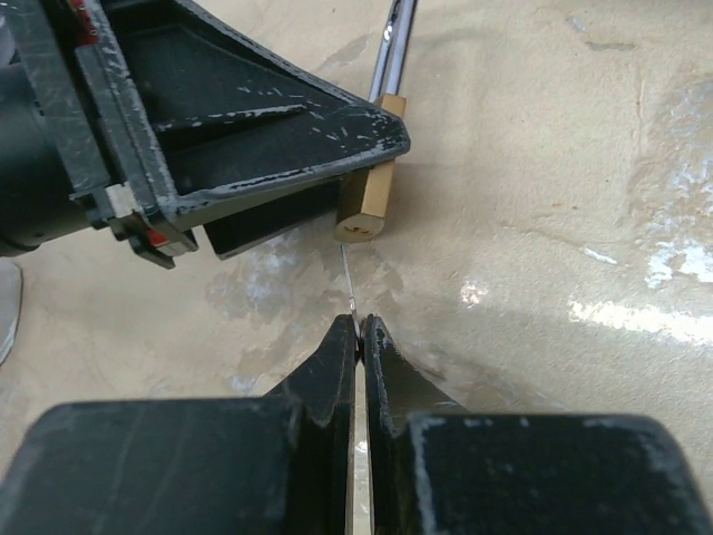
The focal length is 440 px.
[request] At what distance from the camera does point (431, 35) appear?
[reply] approx. 21.5 centimeters
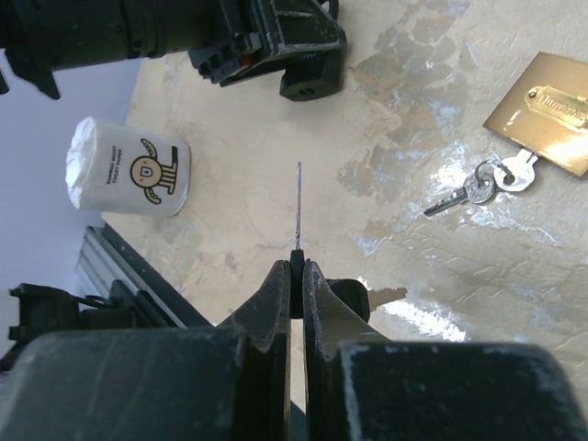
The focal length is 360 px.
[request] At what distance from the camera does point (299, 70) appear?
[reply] approx. 29.4 centimeters
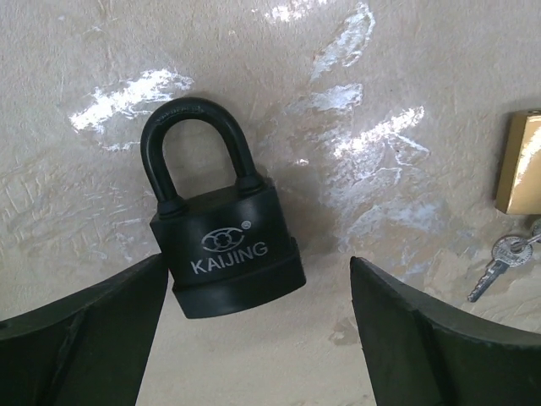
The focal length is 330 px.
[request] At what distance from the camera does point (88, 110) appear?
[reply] approx. 13.1 centimeters
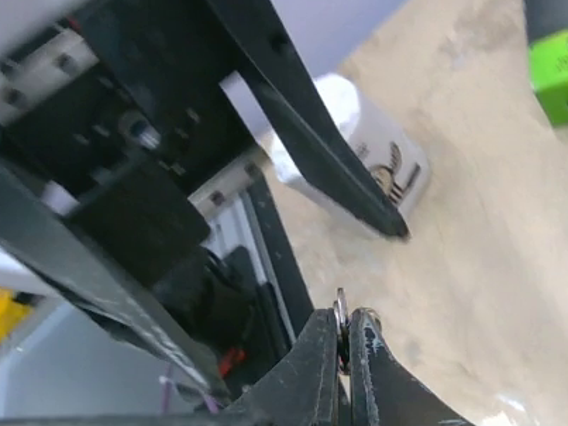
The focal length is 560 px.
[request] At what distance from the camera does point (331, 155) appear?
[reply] approx. 19.4 centimeters
